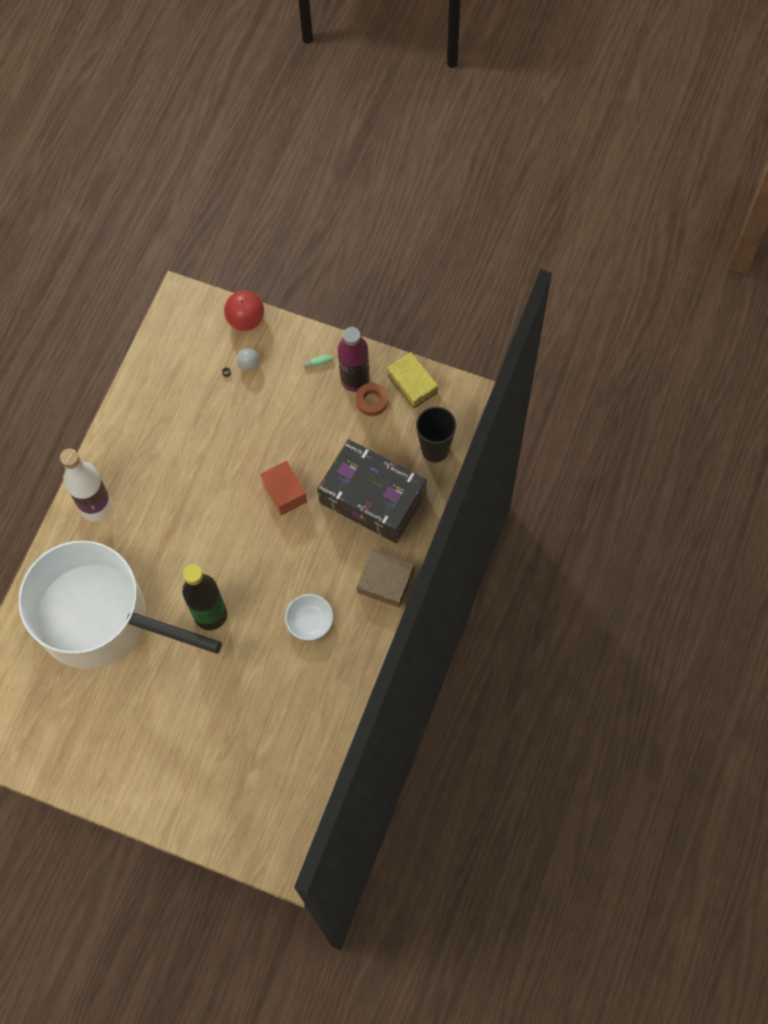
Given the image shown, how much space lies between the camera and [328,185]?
3642 millimetres

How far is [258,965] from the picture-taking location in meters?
2.988

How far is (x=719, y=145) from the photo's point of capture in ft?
12.021

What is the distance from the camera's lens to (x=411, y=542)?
2.644 m

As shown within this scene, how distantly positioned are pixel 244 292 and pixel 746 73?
169.0 cm

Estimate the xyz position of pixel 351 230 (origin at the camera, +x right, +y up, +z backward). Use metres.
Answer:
(-0.079, 0.688, -3.595)

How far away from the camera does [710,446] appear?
11.077 ft

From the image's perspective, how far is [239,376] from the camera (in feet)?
9.078

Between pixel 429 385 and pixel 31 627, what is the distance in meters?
0.836

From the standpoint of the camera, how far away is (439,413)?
262.9 centimetres

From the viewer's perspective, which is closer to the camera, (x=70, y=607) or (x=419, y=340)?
(x=70, y=607)

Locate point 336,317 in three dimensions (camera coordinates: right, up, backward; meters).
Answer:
(-0.113, 0.464, -3.511)

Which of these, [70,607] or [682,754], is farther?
[682,754]

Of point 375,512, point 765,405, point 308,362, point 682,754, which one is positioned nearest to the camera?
point 375,512

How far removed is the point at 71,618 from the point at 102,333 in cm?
110.1

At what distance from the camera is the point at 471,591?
3.056 metres

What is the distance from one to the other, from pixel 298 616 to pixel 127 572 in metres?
0.310

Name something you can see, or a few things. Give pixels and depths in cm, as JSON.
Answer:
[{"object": "bowl", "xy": [308, 617], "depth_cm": 259.3}, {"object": "box", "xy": [372, 491], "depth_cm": 260.1}]
